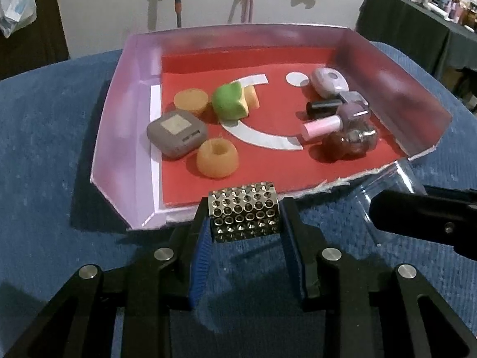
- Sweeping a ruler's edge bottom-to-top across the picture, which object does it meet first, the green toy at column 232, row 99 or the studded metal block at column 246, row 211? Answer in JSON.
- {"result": "the studded metal block"}
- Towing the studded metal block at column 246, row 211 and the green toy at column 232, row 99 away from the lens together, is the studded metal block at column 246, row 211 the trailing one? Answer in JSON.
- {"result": "yes"}
